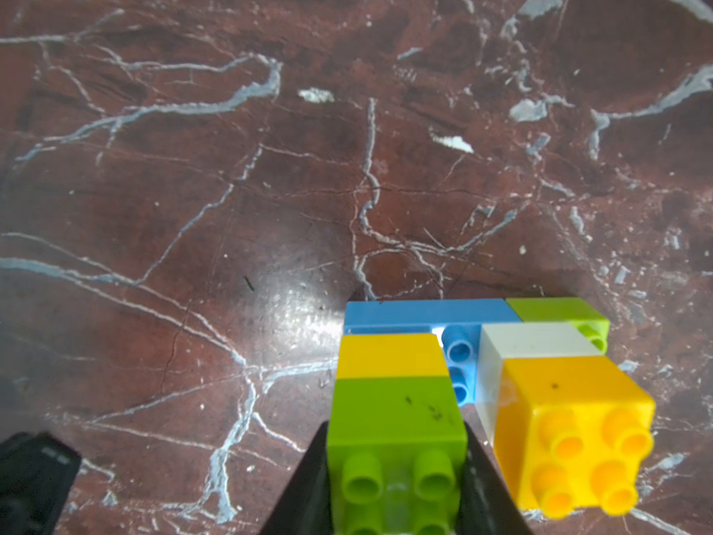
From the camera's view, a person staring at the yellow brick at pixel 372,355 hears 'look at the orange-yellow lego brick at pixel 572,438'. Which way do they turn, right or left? right
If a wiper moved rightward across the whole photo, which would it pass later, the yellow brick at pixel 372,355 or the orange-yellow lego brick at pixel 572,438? the orange-yellow lego brick
